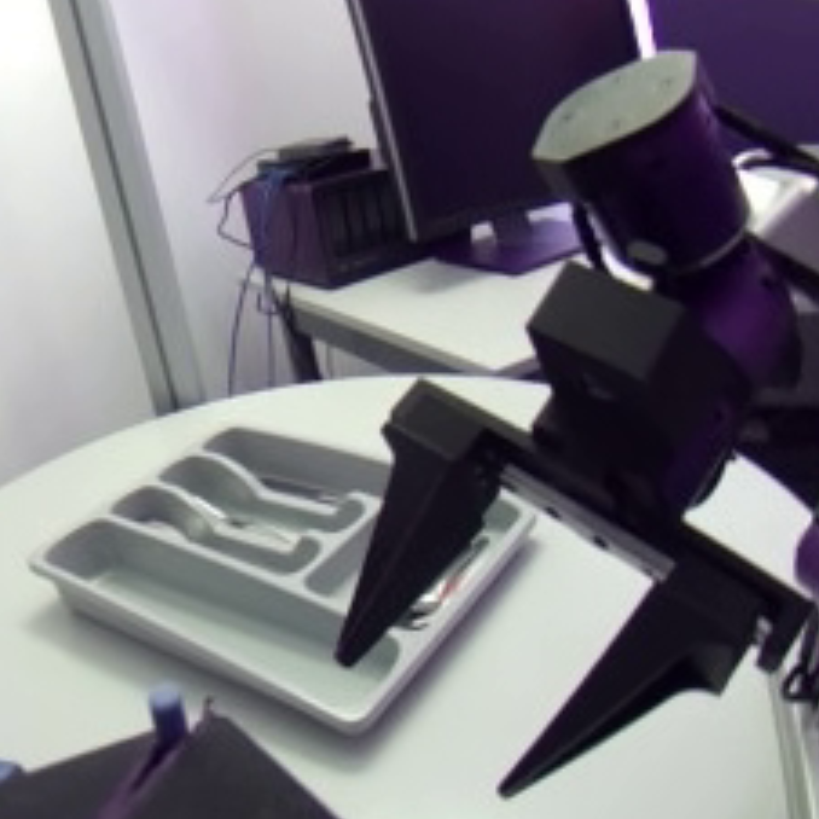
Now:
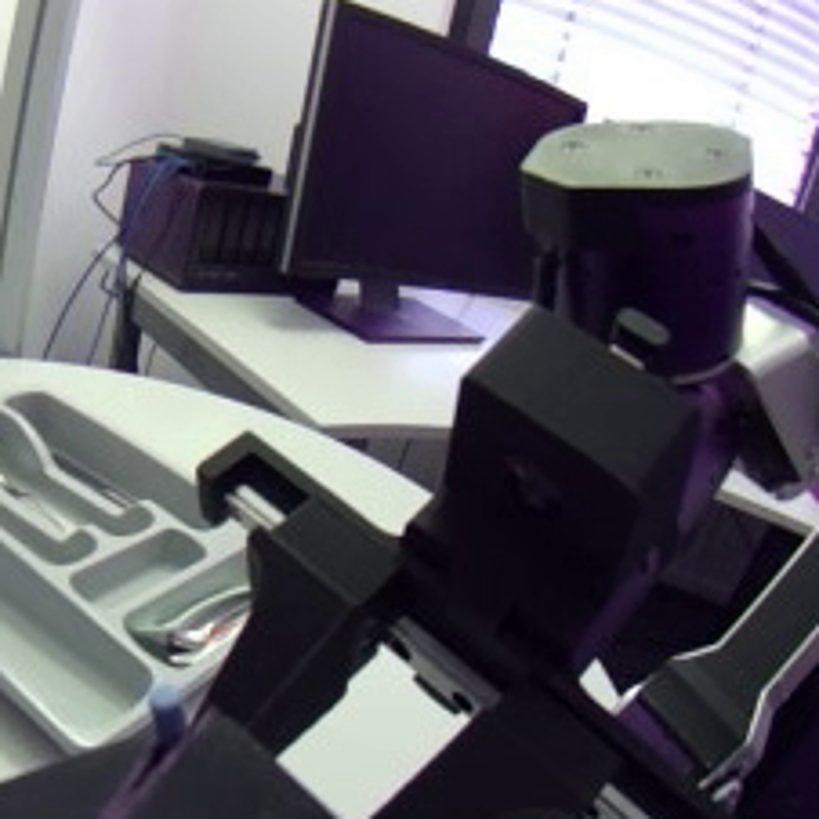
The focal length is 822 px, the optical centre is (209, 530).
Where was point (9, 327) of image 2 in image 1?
[185, 377]
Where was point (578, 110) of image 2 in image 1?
out of view
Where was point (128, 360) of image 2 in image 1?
[309, 367]
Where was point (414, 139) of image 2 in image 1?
[480, 71]
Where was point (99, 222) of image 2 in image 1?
[234, 253]
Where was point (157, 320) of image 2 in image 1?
[320, 323]
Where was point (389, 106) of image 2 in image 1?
[445, 50]
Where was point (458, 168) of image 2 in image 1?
[530, 78]
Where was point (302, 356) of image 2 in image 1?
[461, 310]
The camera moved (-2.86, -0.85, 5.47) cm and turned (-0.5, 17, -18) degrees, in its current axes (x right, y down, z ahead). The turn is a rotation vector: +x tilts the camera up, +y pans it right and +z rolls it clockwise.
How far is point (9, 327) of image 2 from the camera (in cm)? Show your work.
Match in image 1: (185, 377)
Lens distortion: too large to triangulate
Depth ≈ 100.5 cm
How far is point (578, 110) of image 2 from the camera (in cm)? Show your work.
Match in image 1: out of view, so can't triangulate
Depth ≈ 136.2 cm
